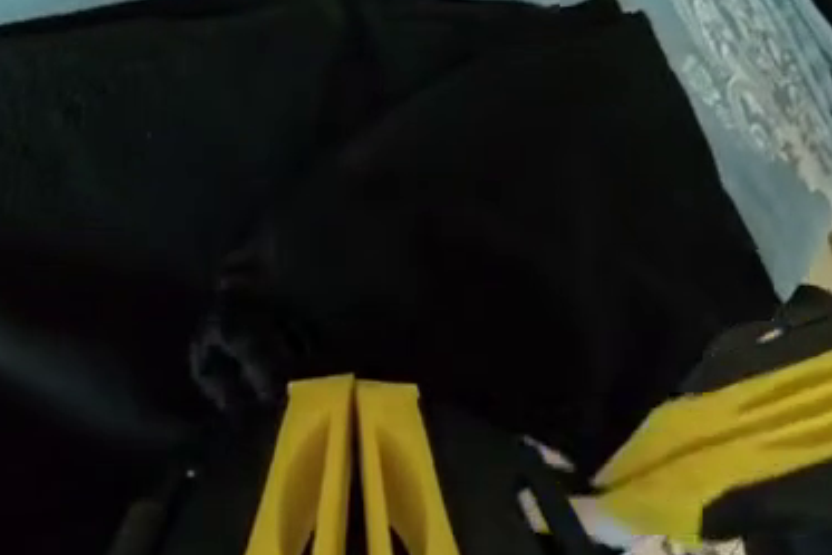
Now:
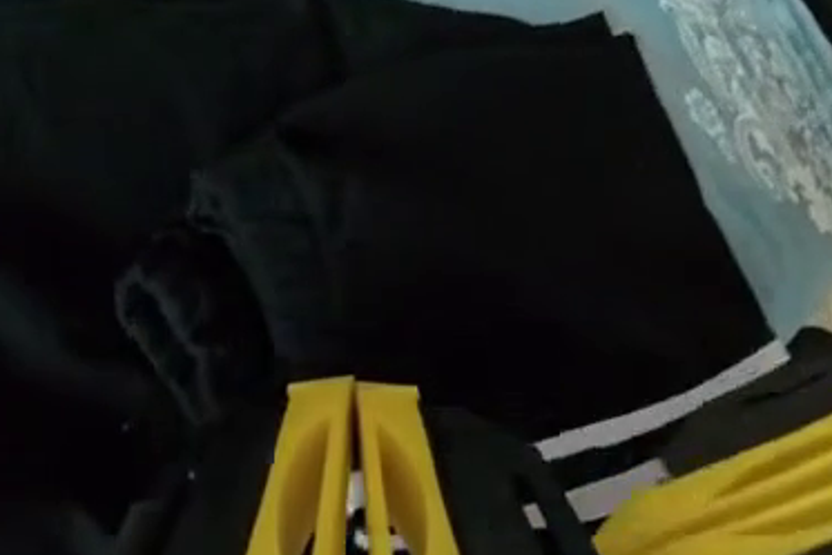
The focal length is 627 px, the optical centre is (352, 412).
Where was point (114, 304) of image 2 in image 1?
[189, 365]
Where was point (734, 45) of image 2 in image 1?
[720, 6]
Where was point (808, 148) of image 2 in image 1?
[793, 105]
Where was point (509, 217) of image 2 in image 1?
[549, 222]
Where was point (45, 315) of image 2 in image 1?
[123, 385]
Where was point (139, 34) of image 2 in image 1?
[180, 62]
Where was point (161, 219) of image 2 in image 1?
[227, 266]
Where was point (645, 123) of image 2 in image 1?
[658, 107]
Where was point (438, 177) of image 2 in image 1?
[483, 189]
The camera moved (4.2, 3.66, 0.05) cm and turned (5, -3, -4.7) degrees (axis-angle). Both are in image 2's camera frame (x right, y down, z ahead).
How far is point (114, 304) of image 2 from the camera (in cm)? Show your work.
Same point in image 1: (189, 365)
Lens distortion: too large to triangulate
Estimated depth ≈ 21.4 cm
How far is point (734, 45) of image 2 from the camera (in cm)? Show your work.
Same point in image 1: (720, 6)
Lens distortion: too large to triangulate
Estimated depth ≈ 50.8 cm
